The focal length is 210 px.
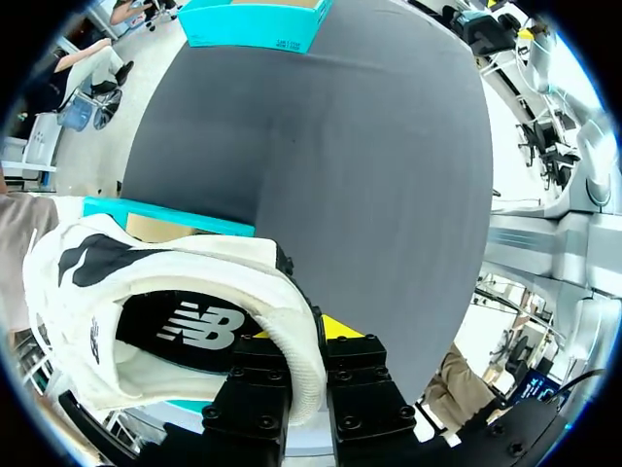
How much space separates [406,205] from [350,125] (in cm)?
20.5

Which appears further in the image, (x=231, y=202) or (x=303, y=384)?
(x=231, y=202)

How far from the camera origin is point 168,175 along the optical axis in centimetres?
31.7

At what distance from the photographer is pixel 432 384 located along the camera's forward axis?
1047 millimetres

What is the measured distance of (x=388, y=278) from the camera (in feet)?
1.357

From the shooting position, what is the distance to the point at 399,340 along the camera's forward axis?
0.446 meters

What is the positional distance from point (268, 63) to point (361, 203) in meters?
0.367

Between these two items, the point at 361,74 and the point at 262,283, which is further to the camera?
the point at 361,74

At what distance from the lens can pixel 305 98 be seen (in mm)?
340

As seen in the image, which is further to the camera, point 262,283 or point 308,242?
point 308,242

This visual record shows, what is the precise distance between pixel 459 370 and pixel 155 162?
1.811 metres

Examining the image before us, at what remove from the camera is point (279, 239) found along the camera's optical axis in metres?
0.367

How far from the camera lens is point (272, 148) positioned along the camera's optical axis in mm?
345

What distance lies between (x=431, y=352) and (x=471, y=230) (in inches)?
15.25

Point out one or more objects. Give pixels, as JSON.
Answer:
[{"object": "shoe", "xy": [184, 266]}]

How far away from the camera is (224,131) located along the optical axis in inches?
12.81

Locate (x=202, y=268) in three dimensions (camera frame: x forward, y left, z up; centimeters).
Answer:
(8.0, 4.7, -1.3)

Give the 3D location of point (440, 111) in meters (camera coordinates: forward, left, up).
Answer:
(0.392, -0.356, 0.344)
